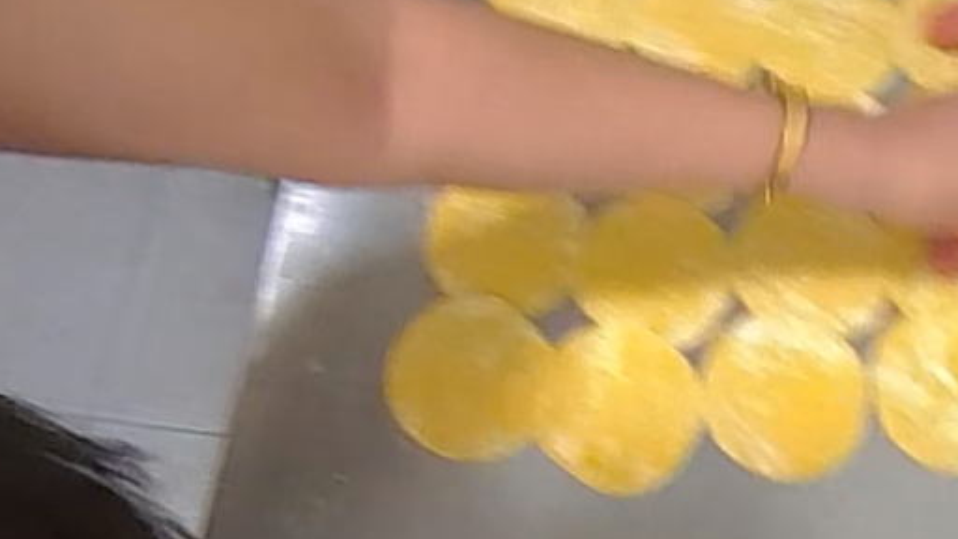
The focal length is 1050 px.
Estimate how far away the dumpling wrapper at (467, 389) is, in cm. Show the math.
Edge pixels: (382, 378), (546, 378)
Real size: about 8.5 cm
Size in the image = 546 - 382 = 164 px
Depth = focal length * real size / size in the image = 1050 * 8.5 / 164 = 54.4 cm
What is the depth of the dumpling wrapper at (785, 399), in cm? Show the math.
Edge pixels: (702, 399), (868, 399)
Real size: about 8.5 cm
Size in the image = 868 - 702 = 166 px
Depth = focal length * real size / size in the image = 1050 * 8.5 / 166 = 53.8 cm
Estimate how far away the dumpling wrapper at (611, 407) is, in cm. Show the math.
Edge pixels: (621, 320), (621, 495)
Real size: about 8.9 cm
Size in the image = 495 - 320 = 175 px
Depth = focal length * real size / size in the image = 1050 * 8.9 / 175 = 53.4 cm
